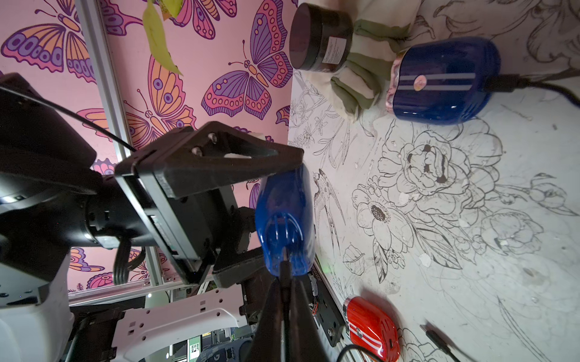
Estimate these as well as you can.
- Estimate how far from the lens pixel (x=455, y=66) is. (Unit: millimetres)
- roughly 135 mm
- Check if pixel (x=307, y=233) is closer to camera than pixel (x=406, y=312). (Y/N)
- Y
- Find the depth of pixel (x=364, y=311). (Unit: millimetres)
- roughly 251 mm
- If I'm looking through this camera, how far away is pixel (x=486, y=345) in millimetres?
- roughly 155 mm
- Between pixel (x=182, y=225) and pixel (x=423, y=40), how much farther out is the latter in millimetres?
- roughly 57 mm
